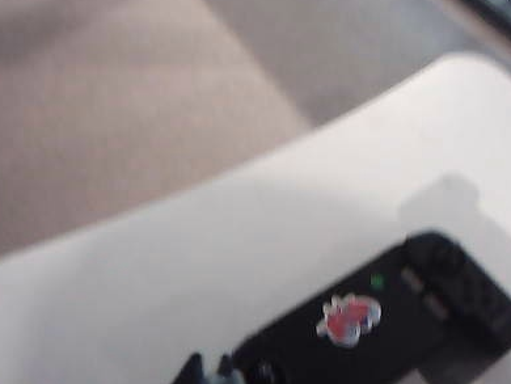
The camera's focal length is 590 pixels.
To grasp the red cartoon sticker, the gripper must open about 1.5 inches.
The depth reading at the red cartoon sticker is 17.5 inches.
